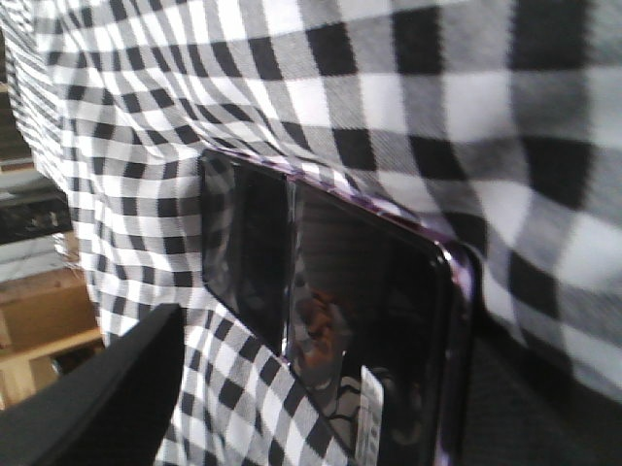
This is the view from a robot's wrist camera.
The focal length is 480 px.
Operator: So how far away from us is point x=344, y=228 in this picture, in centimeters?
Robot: About 13.8cm from the camera.
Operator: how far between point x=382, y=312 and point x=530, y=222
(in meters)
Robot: Approximately 0.058m.
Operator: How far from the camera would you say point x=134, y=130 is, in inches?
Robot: Close to 9.8in.
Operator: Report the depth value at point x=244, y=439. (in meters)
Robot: I'd say 0.207m.
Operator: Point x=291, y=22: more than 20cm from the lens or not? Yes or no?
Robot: No.
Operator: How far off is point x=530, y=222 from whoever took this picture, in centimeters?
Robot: Estimated at 7.7cm.
